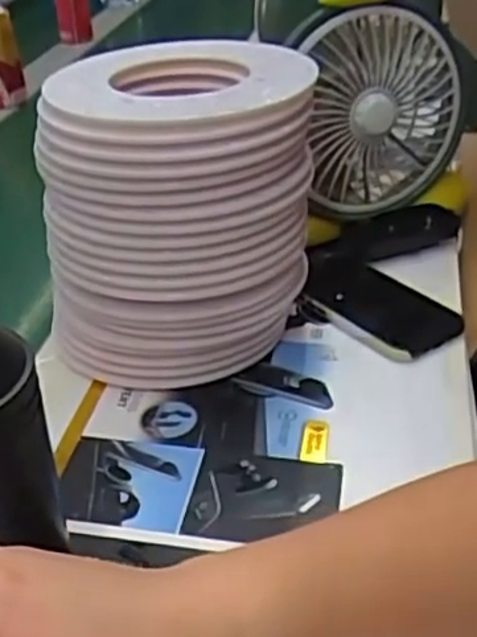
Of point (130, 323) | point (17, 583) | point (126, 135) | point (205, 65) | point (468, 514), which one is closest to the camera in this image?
point (17, 583)

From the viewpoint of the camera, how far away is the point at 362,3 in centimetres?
72.2

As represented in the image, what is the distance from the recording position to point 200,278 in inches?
22.22

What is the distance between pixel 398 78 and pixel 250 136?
0.993ft

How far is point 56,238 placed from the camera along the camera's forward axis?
58.6 centimetres

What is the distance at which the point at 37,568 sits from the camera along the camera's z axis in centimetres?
27.0

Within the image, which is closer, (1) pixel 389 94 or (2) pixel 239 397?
(2) pixel 239 397

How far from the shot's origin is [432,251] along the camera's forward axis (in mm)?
792

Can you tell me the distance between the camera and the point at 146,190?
0.529 m

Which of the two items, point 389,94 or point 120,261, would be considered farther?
point 389,94

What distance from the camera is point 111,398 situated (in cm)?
62.2

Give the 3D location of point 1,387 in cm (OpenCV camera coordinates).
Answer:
(-10.3, 3.0, 35.5)

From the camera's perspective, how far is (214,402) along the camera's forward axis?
0.619 metres

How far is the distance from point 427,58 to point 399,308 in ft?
0.778

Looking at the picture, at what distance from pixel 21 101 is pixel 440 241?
0.798 m

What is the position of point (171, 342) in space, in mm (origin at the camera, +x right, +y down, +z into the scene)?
(-49, 17, 592)

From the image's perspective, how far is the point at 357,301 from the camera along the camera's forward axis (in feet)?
2.737

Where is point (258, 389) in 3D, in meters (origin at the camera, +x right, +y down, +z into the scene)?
(0.015, 0.053, 0.625)

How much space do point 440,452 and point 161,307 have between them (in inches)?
8.62

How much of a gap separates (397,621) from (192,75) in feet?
1.457

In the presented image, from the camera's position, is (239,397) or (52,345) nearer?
(239,397)

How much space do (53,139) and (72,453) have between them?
0.712 feet

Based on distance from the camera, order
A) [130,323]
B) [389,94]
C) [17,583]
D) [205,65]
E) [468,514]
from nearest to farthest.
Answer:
1. [17,583]
2. [468,514]
3. [130,323]
4. [205,65]
5. [389,94]
